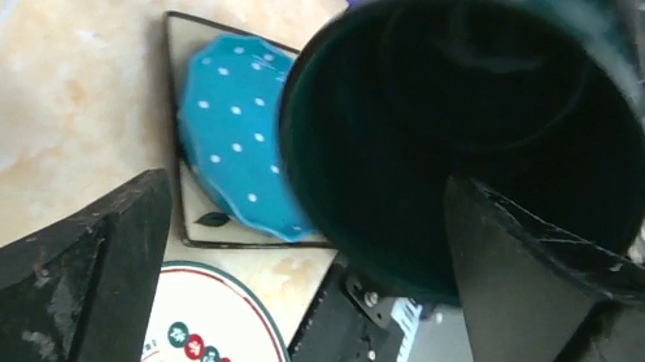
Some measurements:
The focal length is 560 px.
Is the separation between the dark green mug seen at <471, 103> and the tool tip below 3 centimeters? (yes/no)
No
